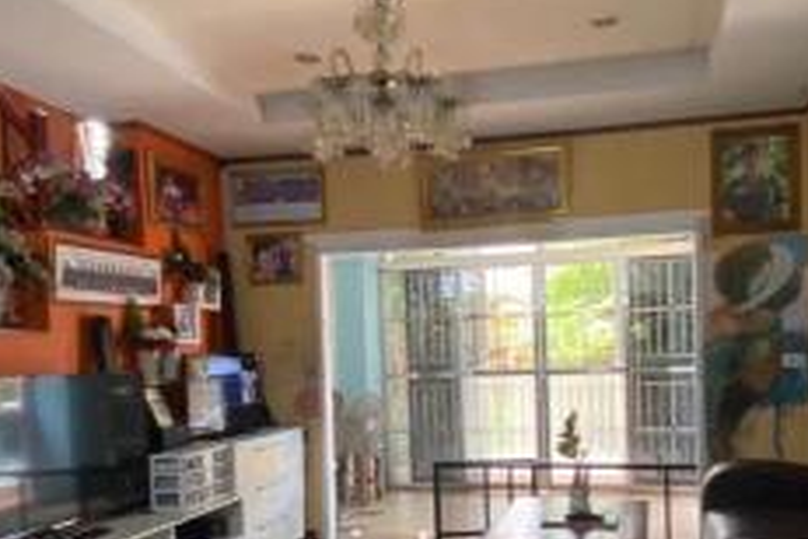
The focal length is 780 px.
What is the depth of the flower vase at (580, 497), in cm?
333.8
